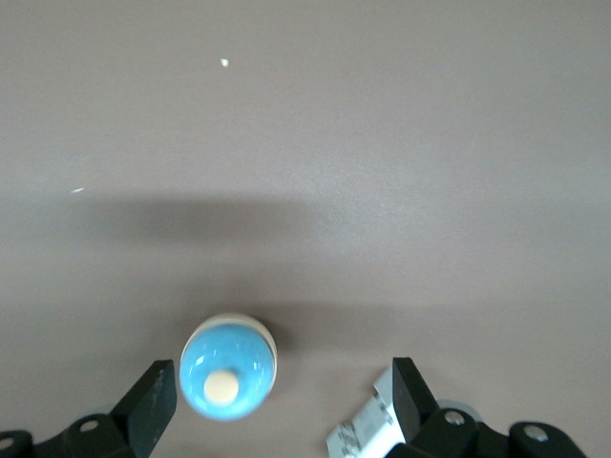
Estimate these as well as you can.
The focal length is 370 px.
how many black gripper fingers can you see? two of them
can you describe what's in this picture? a round blue and cream object sits on a plain greyish surface between two black gripper fingers, with a pale whitish object partly hidden by the right finger.
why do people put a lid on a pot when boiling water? it traps the heat so the water boils faster.
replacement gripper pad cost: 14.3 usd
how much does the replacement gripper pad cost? it costs 14.3 usd.
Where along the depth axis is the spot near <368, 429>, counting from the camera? About 238 millimetres
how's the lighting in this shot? it's a bit dim, with soft shadows across the surface.
